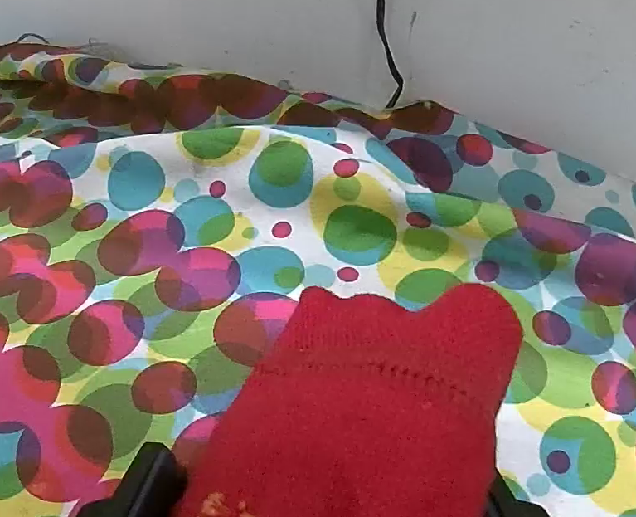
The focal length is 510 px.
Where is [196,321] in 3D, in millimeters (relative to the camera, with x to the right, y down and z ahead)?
(-37, 19, 151)

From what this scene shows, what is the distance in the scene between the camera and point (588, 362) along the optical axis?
142 mm

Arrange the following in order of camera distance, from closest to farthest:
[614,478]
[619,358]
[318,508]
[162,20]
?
[318,508], [614,478], [619,358], [162,20]

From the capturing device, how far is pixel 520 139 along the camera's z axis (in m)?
0.21

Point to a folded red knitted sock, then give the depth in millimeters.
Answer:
(364, 468), 77 millimeters

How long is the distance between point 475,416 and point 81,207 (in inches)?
6.65

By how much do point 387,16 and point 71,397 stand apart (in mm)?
194

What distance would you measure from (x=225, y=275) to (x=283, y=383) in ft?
0.26

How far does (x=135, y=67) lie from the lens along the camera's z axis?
0.737ft

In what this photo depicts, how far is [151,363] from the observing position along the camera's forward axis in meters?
0.14

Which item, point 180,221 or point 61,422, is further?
point 180,221

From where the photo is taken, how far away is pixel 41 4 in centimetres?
25.4

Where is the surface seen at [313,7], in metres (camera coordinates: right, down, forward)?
(-0.002, -0.117, 0.216)

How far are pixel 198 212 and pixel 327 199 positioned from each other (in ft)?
0.16

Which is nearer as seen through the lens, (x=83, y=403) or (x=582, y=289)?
(x=83, y=403)

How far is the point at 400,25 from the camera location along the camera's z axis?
20.9cm

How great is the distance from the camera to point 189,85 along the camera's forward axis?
0.21 m

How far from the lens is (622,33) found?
0.17 meters
